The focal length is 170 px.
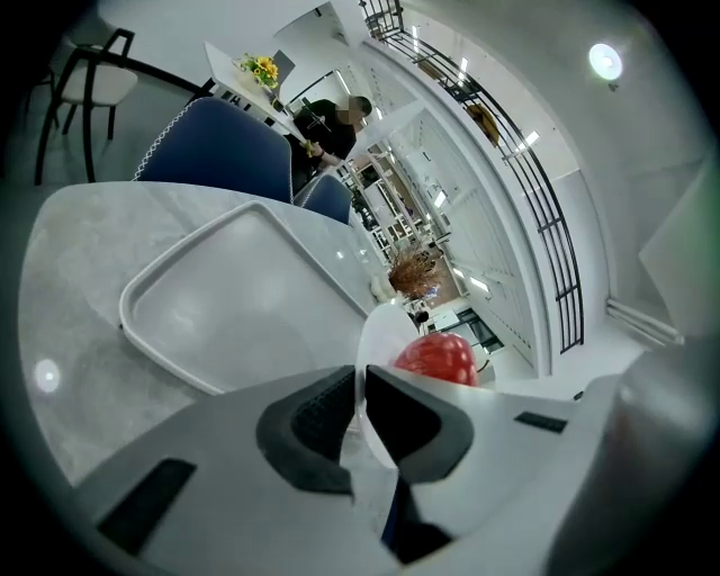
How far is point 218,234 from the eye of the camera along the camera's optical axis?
0.173m

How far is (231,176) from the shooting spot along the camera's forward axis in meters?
0.286

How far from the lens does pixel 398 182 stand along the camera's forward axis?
186.46 inches

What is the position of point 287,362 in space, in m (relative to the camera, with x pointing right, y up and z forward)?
(-0.091, -0.097, 0.196)

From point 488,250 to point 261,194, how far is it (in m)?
4.316

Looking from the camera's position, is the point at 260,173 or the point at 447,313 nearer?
the point at 260,173

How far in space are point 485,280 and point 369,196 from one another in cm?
363.9

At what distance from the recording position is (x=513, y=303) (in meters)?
3.045

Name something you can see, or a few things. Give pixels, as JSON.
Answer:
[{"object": "apple", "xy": [438, 358]}]

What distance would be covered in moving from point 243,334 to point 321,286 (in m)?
0.186

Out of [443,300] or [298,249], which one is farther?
[443,300]

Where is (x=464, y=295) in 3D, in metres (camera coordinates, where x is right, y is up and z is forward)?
(3.434, -0.284, 5.064)

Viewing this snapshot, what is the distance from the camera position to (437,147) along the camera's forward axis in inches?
112.79

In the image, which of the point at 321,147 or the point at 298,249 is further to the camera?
the point at 321,147

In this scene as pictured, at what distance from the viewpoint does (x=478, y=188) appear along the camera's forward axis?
81.07 inches

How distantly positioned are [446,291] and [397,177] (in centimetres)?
401.9

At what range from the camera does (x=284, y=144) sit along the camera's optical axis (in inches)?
13.36

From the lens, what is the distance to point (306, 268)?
0.316 m
